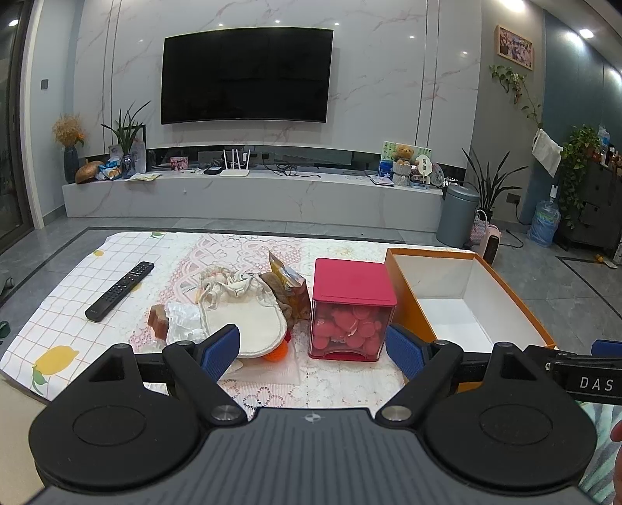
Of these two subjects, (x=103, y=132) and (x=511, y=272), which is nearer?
(x=511, y=272)

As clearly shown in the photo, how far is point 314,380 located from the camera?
39.2 cm

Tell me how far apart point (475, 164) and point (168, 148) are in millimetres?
2406

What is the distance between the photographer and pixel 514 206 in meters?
2.151

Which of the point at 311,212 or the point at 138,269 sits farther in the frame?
the point at 311,212

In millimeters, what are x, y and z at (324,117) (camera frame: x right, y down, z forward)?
(78, -947, 1748)

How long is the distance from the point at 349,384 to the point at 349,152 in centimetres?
189.3

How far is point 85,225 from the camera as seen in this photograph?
1734 mm

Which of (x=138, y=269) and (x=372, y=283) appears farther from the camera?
(x=138, y=269)

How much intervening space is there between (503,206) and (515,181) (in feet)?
0.840

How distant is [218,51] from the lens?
4.854 feet

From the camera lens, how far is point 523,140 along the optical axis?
1.844 metres

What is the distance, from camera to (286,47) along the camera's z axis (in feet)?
4.907

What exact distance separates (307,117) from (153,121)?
1173 millimetres

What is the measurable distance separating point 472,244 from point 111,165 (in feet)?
9.180

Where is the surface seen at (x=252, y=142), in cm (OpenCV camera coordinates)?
(-42.8, -84.0, 190.9)

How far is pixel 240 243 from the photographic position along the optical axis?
0.745 metres

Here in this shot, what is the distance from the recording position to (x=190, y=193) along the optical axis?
181.3 centimetres

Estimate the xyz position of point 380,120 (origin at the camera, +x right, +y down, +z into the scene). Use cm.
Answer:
(48.0, -99.4, 184.4)

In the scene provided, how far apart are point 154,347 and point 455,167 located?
228.9 cm

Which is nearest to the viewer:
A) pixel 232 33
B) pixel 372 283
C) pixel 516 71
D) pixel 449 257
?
pixel 372 283

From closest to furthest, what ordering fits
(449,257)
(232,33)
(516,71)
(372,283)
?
(372,283)
(449,257)
(232,33)
(516,71)

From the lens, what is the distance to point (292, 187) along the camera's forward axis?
1.830 meters
